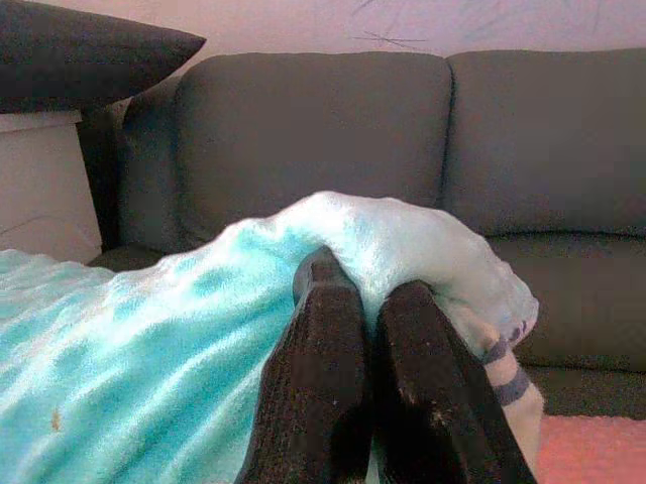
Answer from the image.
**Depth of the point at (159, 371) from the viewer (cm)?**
10.1 cm or so.

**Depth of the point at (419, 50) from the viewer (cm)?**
84.9 cm or so.

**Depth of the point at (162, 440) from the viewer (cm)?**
9.3 cm or so.

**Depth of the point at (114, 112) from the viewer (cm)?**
80.8 cm or so.

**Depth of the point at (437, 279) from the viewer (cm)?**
9.1 cm or so.

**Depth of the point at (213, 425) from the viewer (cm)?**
9.2 cm or so.

